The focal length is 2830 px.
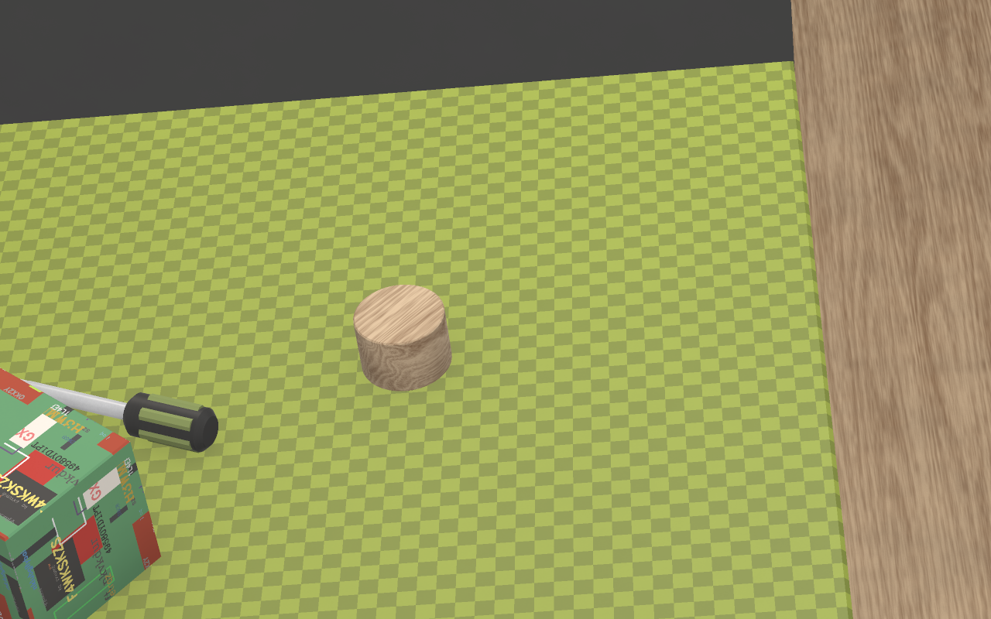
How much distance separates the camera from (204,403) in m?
1.277

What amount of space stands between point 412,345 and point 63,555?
0.621 ft

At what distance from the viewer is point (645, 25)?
1787mm

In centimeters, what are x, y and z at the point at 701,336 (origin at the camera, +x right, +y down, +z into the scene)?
(9.2, 1.2, 127.4)

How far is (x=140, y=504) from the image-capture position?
1181mm

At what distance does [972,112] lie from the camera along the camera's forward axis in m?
2.731

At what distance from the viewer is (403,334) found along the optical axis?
49.35 inches

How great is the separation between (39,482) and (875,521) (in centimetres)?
128.9

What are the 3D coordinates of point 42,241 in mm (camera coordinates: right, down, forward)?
(-220, -33, 1380)

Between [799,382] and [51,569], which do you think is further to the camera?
[799,382]

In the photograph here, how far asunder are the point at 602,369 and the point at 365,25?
1.902 ft

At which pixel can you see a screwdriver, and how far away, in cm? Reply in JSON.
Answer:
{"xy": [149, 416], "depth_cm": 124.6}

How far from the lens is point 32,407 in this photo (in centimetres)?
118.3

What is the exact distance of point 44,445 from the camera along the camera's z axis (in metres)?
1.164

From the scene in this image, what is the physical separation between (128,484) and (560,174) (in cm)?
30.7

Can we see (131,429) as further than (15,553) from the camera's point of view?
Yes

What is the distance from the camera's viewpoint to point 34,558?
3.746 feet

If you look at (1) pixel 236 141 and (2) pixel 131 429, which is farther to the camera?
(1) pixel 236 141
